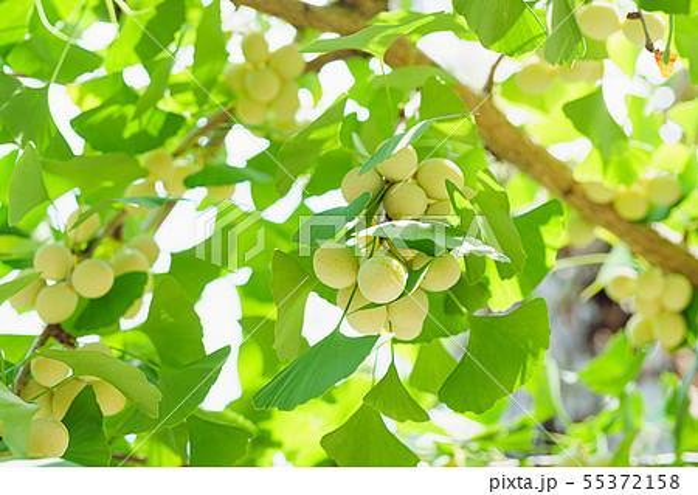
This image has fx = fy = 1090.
1. the surface at (50, 53) vs the ginkgo fruit seen at (382, 278), which is further away
A) the surface at (50, 53) B) the ginkgo fruit seen at (382, 278)
A)
2. Let me know the depth of the cluster of ginkgo fruit seen at (382, 256).
A) 163 centimetres B) 282 centimetres C) 54 centimetres D) 94 centimetres
C)
3. How far away does the surface at (162, 309) sit from the point where this was shot?
A) 43 centimetres B) 69 centimetres C) 27 centimetres D) 17 centimetres
B)
4. Give me the range from the camera to the surface at (286, 284).
A) 59 centimetres B) 119 centimetres
A)
5. distance camera the surface at (483, 22)
A) 57 centimetres B) 99 centimetres C) 170 centimetres
A)
